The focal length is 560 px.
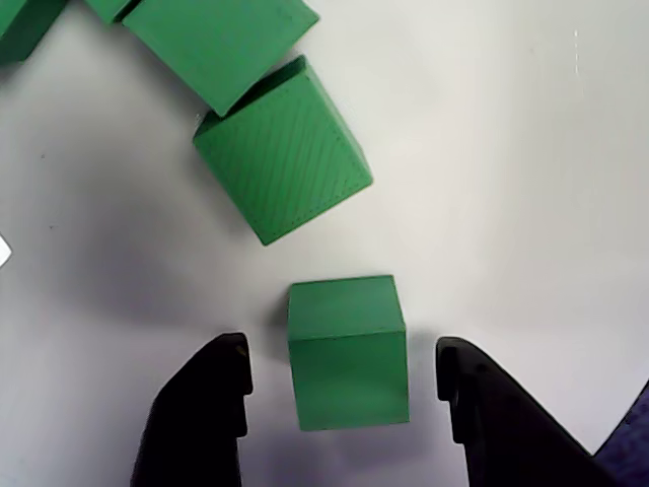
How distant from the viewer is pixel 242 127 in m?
0.083

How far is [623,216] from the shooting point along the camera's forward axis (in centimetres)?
11.2

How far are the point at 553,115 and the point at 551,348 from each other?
5.6 cm

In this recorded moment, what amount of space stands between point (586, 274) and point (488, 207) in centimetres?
3.0

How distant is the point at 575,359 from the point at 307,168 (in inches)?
3.31

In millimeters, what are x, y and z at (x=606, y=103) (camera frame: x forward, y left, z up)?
(102, -50, 28)

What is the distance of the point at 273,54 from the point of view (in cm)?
7.8

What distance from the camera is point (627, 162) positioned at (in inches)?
4.22

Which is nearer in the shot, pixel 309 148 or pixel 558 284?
pixel 309 148

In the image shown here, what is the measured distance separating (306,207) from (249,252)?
0.027 m

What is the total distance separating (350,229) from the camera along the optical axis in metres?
0.110

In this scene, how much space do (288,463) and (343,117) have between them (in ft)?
0.294

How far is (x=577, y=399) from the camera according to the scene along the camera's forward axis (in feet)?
0.436

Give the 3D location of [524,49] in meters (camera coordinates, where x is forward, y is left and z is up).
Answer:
(0.098, -0.031, 0.037)

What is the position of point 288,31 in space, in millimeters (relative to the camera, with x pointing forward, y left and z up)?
(77, 11, 31)

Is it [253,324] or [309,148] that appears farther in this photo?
[253,324]

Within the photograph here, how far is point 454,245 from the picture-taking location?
0.369 feet

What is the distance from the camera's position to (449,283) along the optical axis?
11.6cm

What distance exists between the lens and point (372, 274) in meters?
0.115
